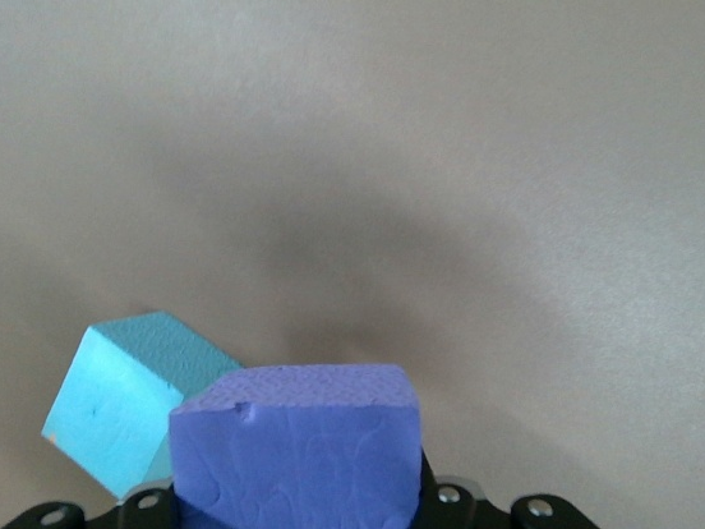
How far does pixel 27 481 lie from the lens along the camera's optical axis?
30.3 cm

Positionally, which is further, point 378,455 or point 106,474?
point 106,474

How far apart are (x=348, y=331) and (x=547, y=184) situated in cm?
11.7

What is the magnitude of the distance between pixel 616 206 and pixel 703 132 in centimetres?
4.5

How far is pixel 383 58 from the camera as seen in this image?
241 millimetres

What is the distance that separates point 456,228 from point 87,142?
0.714 feet

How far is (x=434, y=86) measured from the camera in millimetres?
235

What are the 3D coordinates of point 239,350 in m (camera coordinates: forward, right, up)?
(0.264, -0.061, -0.046)

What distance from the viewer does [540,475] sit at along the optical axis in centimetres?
22.7

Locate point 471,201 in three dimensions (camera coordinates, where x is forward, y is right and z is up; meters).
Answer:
(0.232, 0.056, 0.030)

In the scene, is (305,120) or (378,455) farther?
(305,120)

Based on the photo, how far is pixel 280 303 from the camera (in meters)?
0.258

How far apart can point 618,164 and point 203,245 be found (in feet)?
0.678

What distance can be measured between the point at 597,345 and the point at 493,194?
8.2 cm

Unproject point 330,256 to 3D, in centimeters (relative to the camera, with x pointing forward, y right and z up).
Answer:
(25.0, -1.1, 0.4)

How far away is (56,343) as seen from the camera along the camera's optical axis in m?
0.295

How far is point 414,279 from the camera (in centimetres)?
24.0

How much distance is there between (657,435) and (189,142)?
0.268 m

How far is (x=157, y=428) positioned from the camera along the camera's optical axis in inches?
8.46

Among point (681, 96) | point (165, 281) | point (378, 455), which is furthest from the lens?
point (165, 281)

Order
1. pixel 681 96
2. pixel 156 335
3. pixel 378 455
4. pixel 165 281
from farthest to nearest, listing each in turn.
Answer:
pixel 165 281
pixel 156 335
pixel 681 96
pixel 378 455

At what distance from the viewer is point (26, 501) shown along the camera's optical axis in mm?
304
